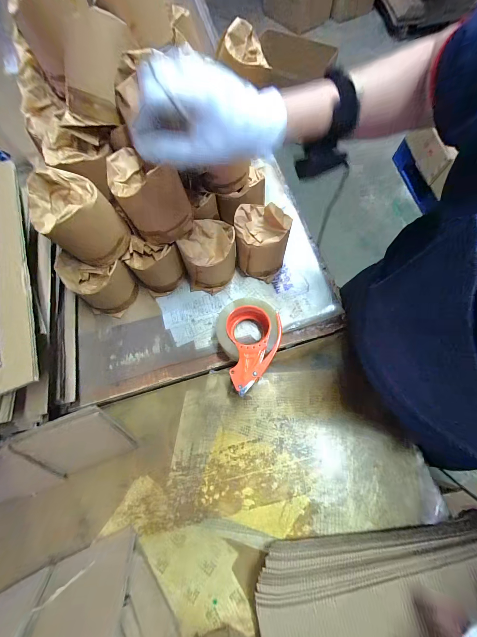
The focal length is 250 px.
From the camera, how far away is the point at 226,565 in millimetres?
388

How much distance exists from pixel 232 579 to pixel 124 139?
0.72 metres

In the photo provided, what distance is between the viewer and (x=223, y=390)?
467 mm

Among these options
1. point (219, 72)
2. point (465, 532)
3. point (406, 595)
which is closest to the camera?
point (219, 72)

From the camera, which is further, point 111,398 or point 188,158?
point 111,398

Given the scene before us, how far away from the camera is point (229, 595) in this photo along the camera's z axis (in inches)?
14.77

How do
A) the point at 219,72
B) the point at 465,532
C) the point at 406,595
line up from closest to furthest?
1. the point at 219,72
2. the point at 406,595
3. the point at 465,532

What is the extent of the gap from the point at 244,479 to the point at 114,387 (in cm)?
28.7

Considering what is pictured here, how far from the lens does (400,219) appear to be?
541 millimetres

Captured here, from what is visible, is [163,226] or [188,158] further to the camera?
[163,226]

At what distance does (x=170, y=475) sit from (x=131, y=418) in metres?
0.12

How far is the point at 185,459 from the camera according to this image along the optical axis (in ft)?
1.41

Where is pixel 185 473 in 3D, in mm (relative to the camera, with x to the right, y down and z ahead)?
(-91, 264, 422)

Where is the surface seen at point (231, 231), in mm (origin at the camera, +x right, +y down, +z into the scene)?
(-12, -154, 439)

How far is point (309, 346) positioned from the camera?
0.49 m

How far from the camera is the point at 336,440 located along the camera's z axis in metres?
0.43

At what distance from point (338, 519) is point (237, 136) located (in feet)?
1.82

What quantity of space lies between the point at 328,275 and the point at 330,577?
49.4 cm

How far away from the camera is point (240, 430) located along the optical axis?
441mm

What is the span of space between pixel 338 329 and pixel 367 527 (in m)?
0.33

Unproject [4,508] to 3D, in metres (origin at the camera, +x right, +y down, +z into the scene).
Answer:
(-0.375, 0.304, 0.396)

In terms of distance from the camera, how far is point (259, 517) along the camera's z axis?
39.9cm
